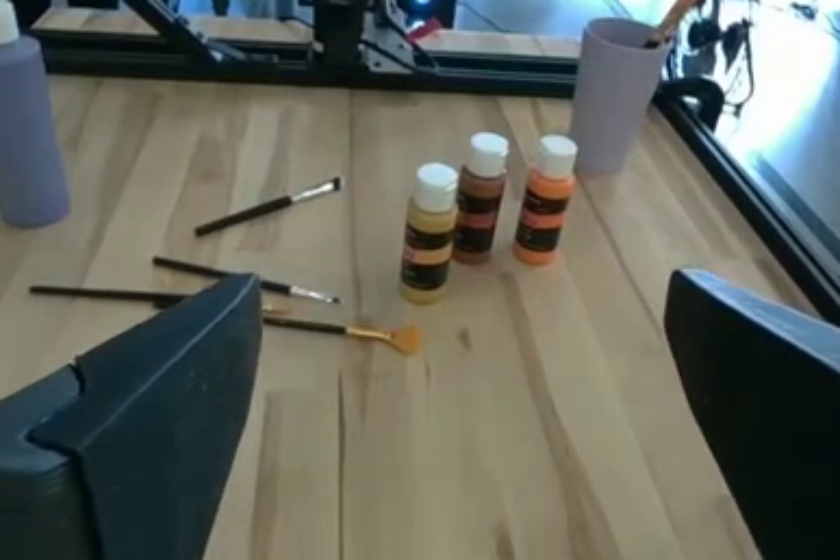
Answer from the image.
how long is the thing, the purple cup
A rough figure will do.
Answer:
~14 cm
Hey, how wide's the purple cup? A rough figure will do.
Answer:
~6 cm
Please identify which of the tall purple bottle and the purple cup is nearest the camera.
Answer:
the tall purple bottle
